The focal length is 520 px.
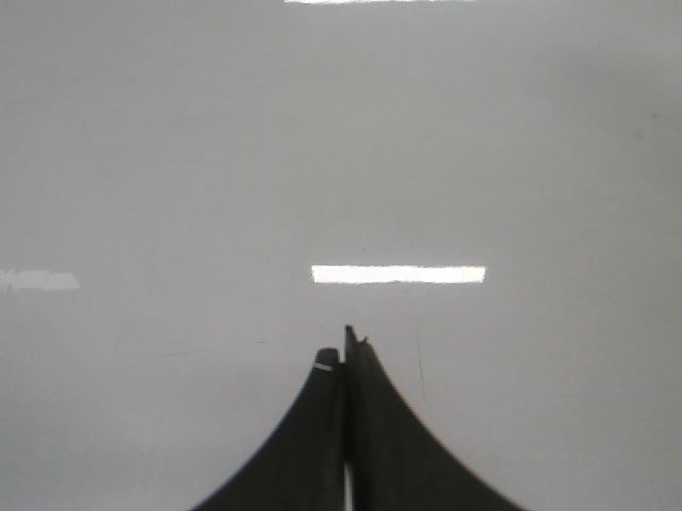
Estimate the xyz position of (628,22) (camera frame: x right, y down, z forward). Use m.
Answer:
(0.216, -0.164, 0.393)

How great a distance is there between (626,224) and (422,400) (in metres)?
0.190

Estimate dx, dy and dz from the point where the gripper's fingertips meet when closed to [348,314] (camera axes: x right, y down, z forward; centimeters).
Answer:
(0.5, 1.8, 25.3)

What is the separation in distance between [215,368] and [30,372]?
0.130 m

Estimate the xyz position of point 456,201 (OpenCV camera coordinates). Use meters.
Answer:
(0.086, -0.030, 0.379)

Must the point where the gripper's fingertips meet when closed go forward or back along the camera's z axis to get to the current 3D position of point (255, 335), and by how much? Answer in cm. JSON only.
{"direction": "forward", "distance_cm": 25.3}

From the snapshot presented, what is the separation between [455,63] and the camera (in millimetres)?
394

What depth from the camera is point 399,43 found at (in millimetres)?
397

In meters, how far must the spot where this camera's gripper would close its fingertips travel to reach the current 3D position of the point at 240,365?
0.265

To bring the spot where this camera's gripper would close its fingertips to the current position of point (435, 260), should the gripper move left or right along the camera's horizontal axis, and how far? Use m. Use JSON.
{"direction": "right", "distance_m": 0.066}

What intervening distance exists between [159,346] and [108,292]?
5.4 centimetres

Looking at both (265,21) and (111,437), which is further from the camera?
(265,21)

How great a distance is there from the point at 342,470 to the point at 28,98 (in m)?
0.425

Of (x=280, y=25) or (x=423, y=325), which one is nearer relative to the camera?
(x=423, y=325)

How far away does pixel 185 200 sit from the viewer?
385 millimetres

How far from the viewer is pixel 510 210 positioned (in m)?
0.377

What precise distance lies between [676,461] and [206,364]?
32.1cm

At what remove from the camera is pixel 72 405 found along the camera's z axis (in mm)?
365

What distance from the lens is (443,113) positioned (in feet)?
1.275

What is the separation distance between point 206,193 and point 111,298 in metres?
0.100

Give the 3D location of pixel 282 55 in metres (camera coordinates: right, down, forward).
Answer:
(-0.042, -0.142, 0.399)

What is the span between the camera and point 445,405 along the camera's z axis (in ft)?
1.175

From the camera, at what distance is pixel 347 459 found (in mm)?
90

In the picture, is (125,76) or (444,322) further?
(125,76)

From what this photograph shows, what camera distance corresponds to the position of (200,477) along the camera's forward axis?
35.6 centimetres
